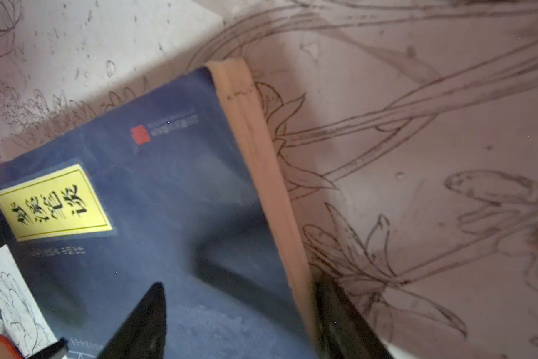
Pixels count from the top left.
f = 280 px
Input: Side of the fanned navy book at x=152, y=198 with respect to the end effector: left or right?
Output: Left.
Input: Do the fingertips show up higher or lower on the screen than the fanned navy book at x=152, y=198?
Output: Lower.
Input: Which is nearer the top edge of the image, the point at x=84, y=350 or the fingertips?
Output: The fingertips.
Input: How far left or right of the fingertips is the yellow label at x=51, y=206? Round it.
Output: 4 inches to the left.
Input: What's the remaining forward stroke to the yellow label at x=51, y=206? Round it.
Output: 2 inches.
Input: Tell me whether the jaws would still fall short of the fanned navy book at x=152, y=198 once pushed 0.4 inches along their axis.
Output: Yes.
